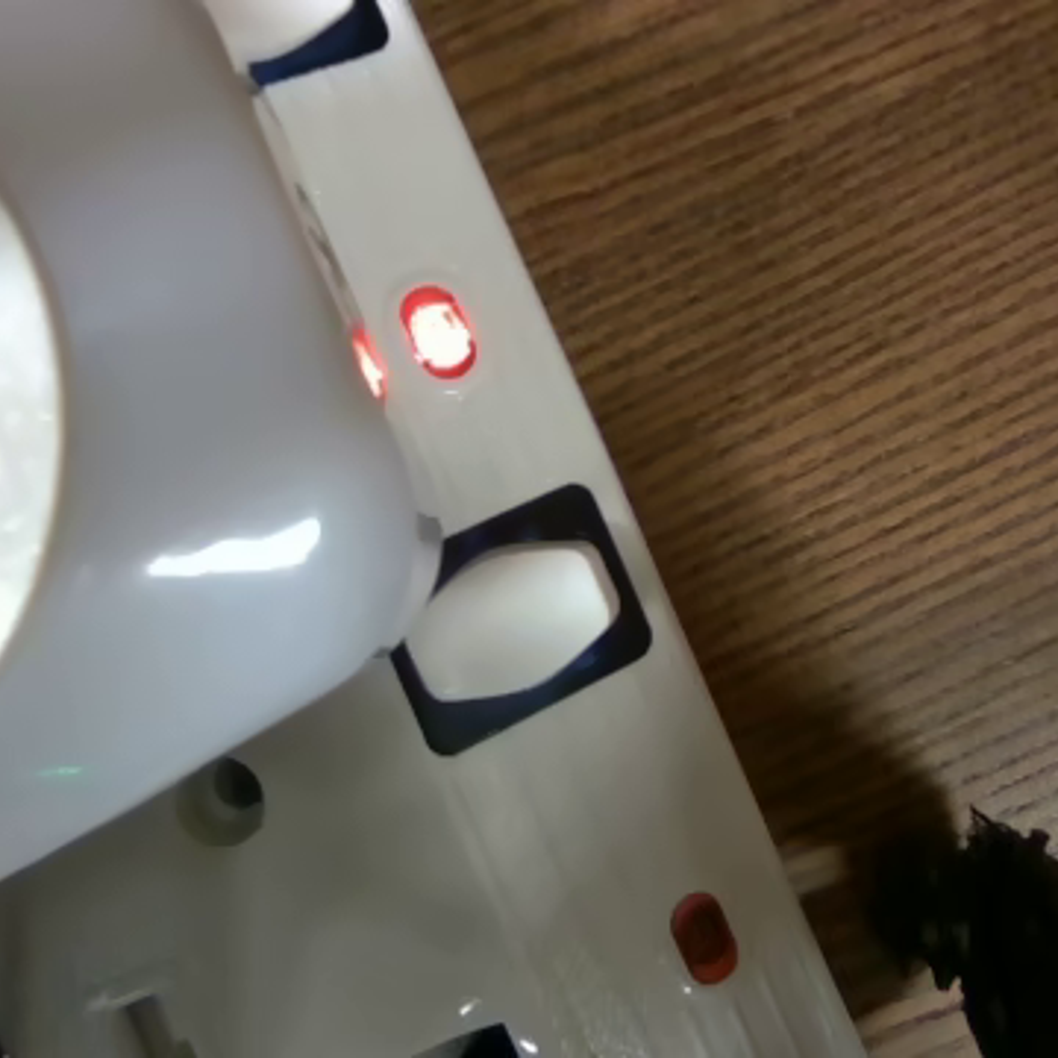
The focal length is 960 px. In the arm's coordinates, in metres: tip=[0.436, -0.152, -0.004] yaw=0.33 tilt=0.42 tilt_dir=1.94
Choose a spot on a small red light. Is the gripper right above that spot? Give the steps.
Small red light: at (436, 324)
Spot straight below the gripper: (494, 876)
Gap right in the image ≈ -0.005 m
Gap up in the image ≈ 0.051 m
Image right, in the arm's axes = (cos(yaw), sin(yaw)) = (cos(0.33), sin(0.33)) = (0.946, 0.324)
Image up, in the arm's axes = (-sin(yaw), cos(yaw)) = (-0.324, 0.946)
Move = gap right * image right + gap up * image up = -0.005 * (0.946, 0.324) + 0.051 * (-0.324, 0.946) = (-0.021, 0.047) m
Target = tip + move = (0.436, -0.152) + (-0.021, 0.047) = (0.415, -0.105) m
Length of the move = sqrt((-0.021)^2 + 0.047^2) = 0.051 m
Lined up (within 0.02 m)? 0.051 >= 0.02, so no
